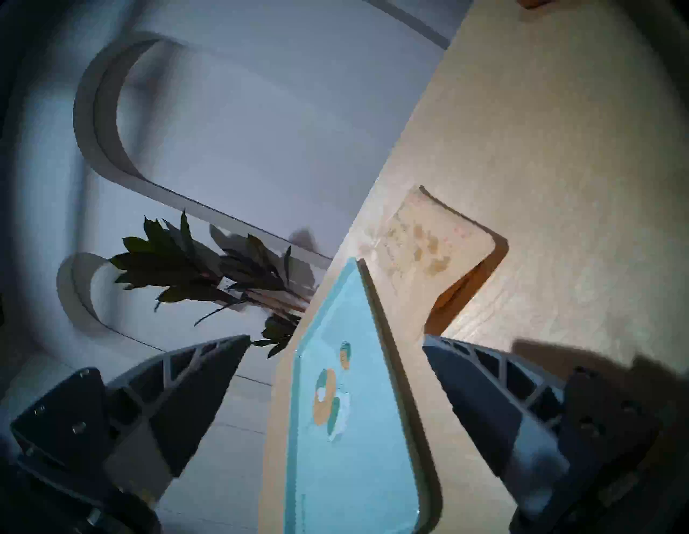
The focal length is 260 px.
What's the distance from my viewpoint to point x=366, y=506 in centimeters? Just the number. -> 17.7
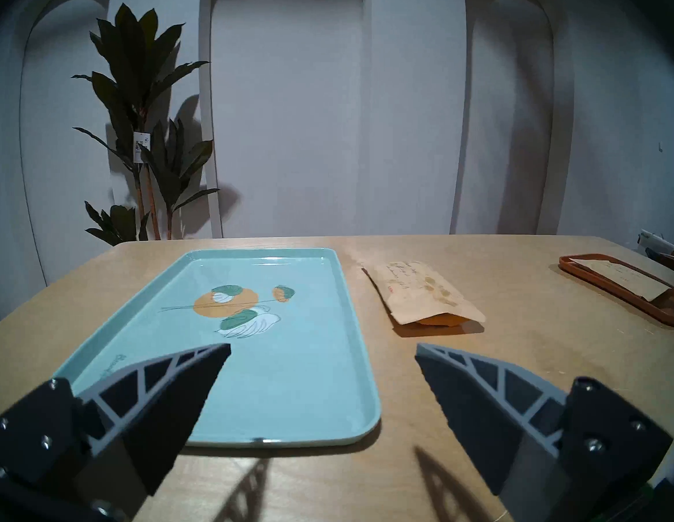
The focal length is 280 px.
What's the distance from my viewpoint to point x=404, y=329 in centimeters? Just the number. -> 27.2
